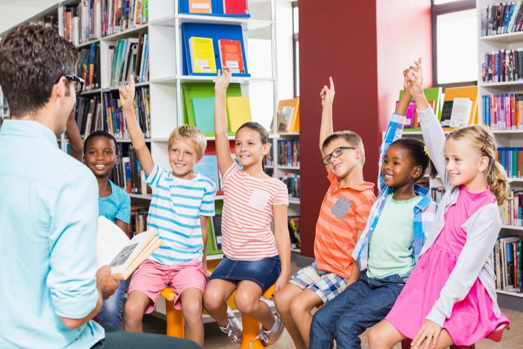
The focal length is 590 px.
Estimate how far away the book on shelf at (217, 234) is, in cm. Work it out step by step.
Endpoints: (216, 214), (217, 250)
Actual span ≈ 20.8 cm
Span in the image = √((217 − 216)² + (250 − 214)²) = 36 px
Distance = focal length × actual span ÷ span in the image = 590 × 20.8 ÷ 36 = 340.9 cm
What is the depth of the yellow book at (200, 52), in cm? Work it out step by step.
Endpoints: (200, 37), (204, 73)
Actual span ≈ 20.9 cm
Span in the image = √((204 − 200)² + (73 − 37)²) = 36 px
Distance = focal length × actual span ÷ span in the image = 590 × 20.9 ÷ 36 = 342.5 cm
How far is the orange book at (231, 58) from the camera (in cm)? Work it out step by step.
Endpoints: (229, 39), (233, 73)
Actual span ≈ 19.8 cm
Span in the image = √((233 − 229)² + (73 − 39)²) = 34 px
Distance = focal length × actual span ÷ span in the image = 590 × 19.8 ÷ 34 = 343.6 cm
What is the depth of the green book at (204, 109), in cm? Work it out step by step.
Endpoints: (182, 94), (241, 94)
Actual span ≈ 33.7 cm
Span in the image = 241 − 182 = 59 px
Distance = focal length × actual span ÷ span in the image = 590 × 33.7 ÷ 59 = 337.0 cm
